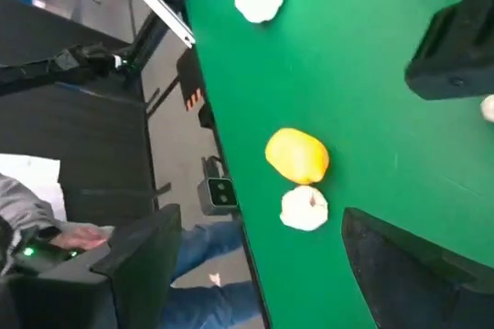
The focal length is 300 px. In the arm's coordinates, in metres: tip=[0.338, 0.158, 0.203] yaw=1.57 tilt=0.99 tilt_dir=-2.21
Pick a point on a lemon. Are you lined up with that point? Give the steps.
Lemon: at (295, 153)
Where the gripper would land, going straight down: (446, 216)
Error right in the image ≈ -0.107 m
Error up in the image ≈ 0.061 m
Image right, in the arm's axes = (cos(yaw), sin(yaw)) = (cos(1.57), sin(1.57)) = (0.001, 1.000)
Image up, in the arm's axes = (-sin(yaw), cos(yaw)) = (-1.000, 0.001)
Move = error right · image right + error up · image up = -0.107 · (0.001, 1.000) + 0.061 · (-1.000, 0.001) = (-0.061, -0.107) m
Target = tip + move = (0.338, 0.158) + (-0.061, -0.107) = (0.277, 0.051) m
Distance to move = √((-0.061)² + (-0.107)²) = 0.123 m
Lined up (within 0.02 m)? 0.123 ≥ 0.02, so no
